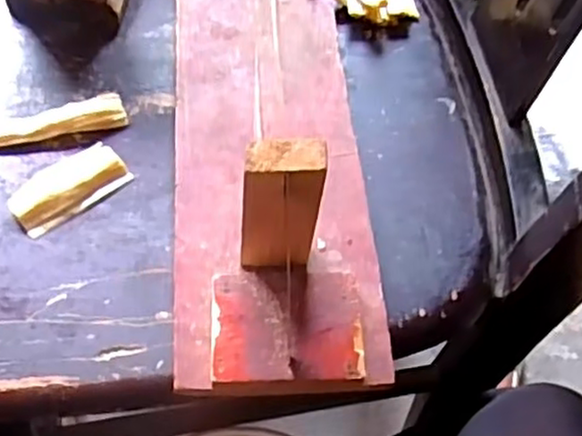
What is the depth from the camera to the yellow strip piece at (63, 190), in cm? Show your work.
Edge pixels: (15, 221), (118, 155)
True size parallel to the image plane ≈ 7.7 cm
Size in pixels = √((118 − 15)² + (221 − 155)²) = 122 px
Focal length ≈ 720 px
Distance from the camera = focal length × true size ÷ size in pixels = 720 × 7.7 ÷ 122 = 45.4 cm
